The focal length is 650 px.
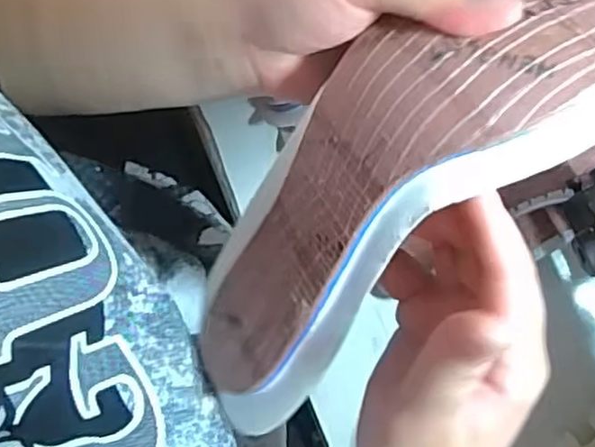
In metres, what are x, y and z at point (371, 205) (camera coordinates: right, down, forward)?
(0.026, -0.006, 0.219)

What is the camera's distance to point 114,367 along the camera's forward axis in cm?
27.3

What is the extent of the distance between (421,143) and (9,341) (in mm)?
147

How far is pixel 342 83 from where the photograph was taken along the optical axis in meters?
0.24

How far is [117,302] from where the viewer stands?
0.901 feet

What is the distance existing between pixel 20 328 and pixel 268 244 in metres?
0.09

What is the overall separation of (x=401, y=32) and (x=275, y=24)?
0.05 metres

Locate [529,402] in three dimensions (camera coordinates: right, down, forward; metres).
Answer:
(0.083, 0.063, 0.228)

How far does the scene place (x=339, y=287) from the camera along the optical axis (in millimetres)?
239

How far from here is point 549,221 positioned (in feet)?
1.33

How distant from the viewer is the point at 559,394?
413 millimetres

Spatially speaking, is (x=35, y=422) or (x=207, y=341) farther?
(x=207, y=341)

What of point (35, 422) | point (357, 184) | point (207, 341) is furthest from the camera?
point (207, 341)

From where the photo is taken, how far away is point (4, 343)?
0.782 feet

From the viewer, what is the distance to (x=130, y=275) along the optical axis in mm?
282

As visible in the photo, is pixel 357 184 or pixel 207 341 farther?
pixel 207 341

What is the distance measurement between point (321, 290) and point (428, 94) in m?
0.08

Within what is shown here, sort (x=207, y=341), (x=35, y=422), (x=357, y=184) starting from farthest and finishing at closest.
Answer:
(x=207, y=341)
(x=35, y=422)
(x=357, y=184)

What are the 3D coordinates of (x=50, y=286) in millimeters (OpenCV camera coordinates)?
(-82, 20, 251)

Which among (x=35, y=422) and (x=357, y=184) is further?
(x=35, y=422)

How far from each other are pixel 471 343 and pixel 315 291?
64mm

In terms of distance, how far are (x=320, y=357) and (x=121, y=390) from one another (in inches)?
3.07

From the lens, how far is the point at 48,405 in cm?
25.4
